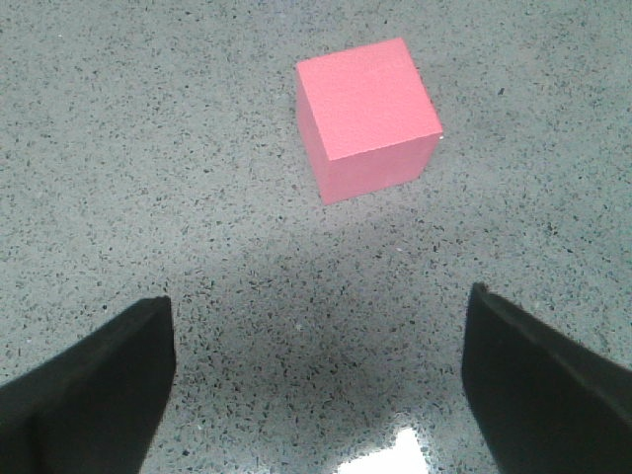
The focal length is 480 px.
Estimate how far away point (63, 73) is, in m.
0.31
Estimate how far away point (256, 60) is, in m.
0.32
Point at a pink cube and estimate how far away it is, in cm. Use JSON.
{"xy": [369, 125], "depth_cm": 23.8}
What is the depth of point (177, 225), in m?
0.28
